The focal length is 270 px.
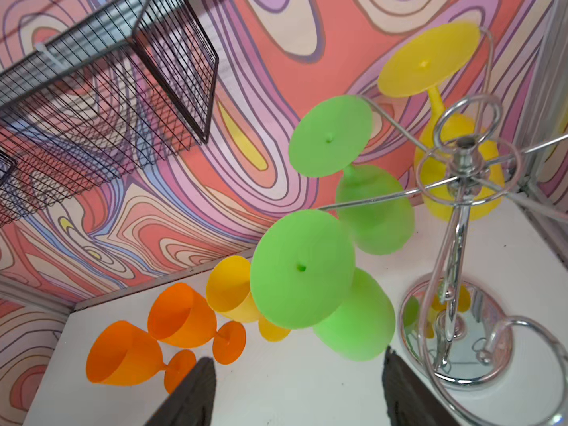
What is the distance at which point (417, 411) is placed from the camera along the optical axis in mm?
66

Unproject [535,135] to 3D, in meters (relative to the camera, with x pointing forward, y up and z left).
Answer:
(0.431, 0.120, -0.419)

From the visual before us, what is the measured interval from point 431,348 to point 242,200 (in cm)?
40.9

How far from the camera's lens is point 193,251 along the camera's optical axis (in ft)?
2.22

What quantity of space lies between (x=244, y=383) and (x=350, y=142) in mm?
443

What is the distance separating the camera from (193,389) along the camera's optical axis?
7.7 centimetres

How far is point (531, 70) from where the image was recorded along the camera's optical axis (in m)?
0.39

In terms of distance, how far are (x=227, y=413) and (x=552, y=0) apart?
0.73 meters

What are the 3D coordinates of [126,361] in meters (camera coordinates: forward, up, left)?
(0.402, -0.207, 0.232)

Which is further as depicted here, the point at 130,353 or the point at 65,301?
the point at 65,301

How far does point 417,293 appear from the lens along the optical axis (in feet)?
1.40

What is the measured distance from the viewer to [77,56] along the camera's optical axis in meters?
0.32

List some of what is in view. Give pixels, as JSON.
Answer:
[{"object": "yellow glass", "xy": [429, 58]}]

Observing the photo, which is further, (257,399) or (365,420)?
(257,399)

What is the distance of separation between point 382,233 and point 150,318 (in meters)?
0.37

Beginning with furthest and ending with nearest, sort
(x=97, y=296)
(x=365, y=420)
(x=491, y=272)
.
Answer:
(x=97, y=296) > (x=491, y=272) > (x=365, y=420)

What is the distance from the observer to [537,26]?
347 millimetres

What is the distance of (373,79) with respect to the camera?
396mm
